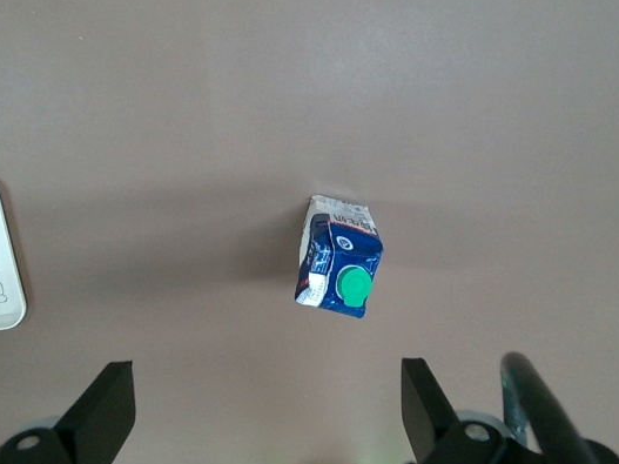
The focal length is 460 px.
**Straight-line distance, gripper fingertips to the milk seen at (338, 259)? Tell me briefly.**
The Euclidean distance from the gripper fingertips to the milk seen at (338, 259) is 255mm.

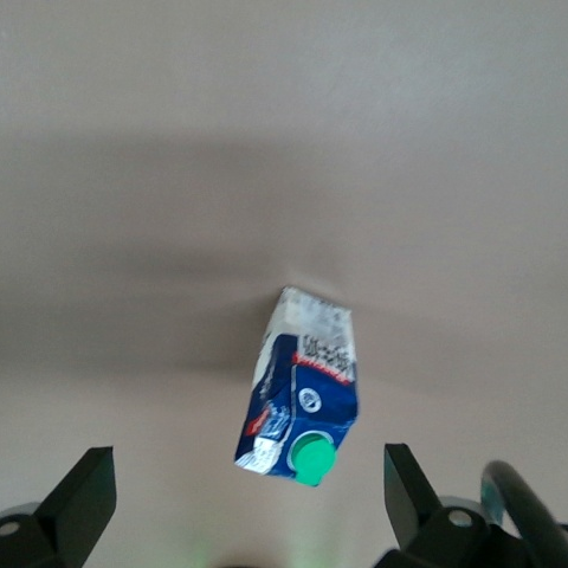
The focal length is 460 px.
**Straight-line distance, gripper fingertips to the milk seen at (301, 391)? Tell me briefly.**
The Euclidean distance from the gripper fingertips to the milk seen at (301, 391) is 167mm.

